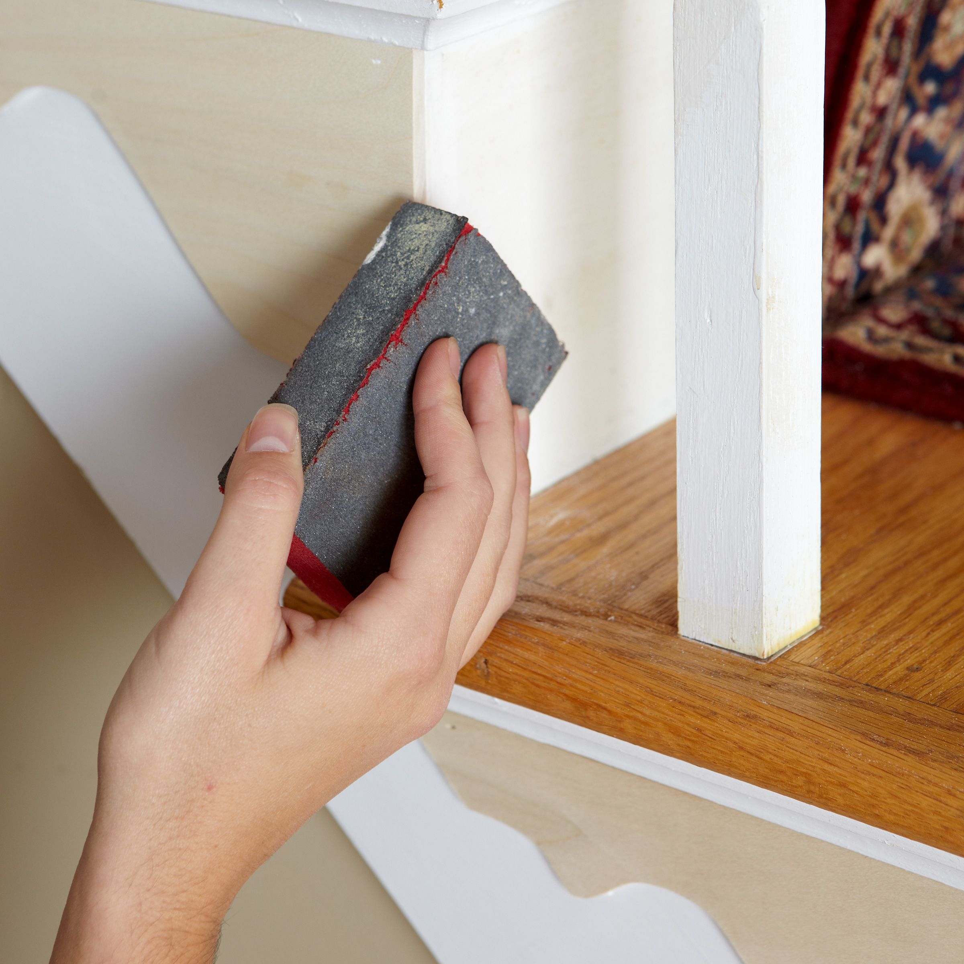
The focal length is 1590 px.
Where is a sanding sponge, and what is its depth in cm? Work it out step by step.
Location: (381, 379)
Endpoints: (303, 579), (470, 225)
Size in the image = sqrt((470 - 303)^2 + (579 - 225)^2) = 391 px
Real size: about 11.3 cm
Distance = focal length * real size / size in the image = 1590 * 11.3 / 391 = 46.0 cm
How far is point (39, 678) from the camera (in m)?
0.591
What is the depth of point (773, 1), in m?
0.407
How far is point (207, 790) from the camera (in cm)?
41.3
